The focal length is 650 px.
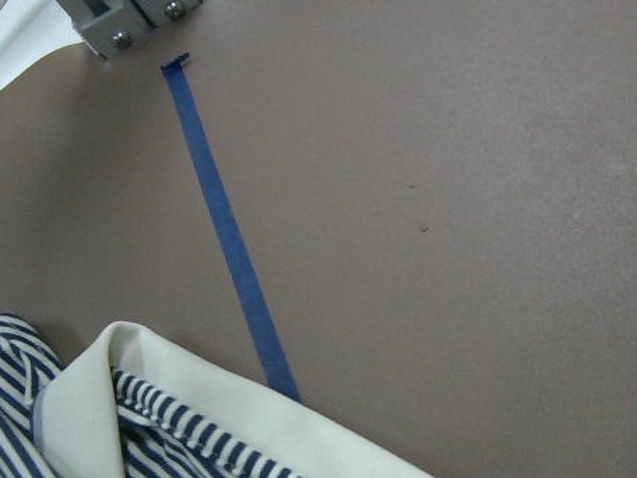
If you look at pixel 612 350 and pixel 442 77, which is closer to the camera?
pixel 612 350

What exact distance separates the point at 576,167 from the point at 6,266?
265 mm

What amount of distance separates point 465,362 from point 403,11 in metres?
0.177

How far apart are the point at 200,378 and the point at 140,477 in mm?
41

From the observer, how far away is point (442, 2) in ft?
1.002

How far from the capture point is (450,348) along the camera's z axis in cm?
22.5

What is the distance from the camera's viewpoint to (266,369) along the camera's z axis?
247 millimetres

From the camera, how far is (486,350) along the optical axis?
0.721 feet

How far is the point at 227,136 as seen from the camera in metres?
0.312

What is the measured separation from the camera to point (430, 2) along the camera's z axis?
308mm

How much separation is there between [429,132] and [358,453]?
13.6 centimetres

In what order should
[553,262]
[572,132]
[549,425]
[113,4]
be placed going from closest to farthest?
[549,425] → [553,262] → [572,132] → [113,4]

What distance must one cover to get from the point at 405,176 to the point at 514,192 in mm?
45

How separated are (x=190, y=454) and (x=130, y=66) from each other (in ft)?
0.720

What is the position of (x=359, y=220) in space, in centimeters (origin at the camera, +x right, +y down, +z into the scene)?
(1.7, -0.8, 26.4)

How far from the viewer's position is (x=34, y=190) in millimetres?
342

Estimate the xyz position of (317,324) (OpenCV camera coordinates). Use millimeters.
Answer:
(0, 33, 248)

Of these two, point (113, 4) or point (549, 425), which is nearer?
point (549, 425)

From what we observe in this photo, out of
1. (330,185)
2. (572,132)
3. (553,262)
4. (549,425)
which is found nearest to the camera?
(549,425)

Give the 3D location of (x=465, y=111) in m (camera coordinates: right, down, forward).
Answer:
(0.062, -0.054, 0.271)

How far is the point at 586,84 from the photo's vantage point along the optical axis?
257mm

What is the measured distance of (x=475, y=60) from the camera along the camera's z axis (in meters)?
0.282

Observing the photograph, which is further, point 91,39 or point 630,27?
point 91,39
